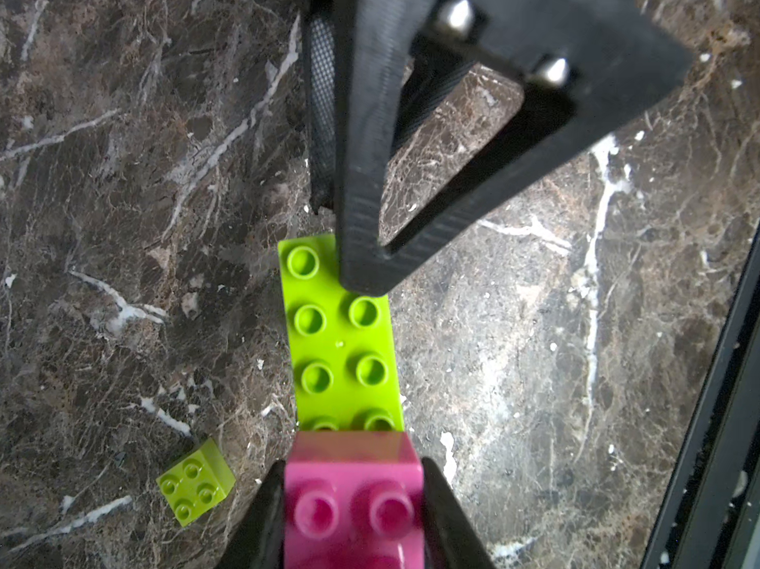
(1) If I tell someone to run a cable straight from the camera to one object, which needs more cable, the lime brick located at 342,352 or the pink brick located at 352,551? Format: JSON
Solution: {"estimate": "the lime brick"}
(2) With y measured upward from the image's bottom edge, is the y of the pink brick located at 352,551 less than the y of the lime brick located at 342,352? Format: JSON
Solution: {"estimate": "yes"}
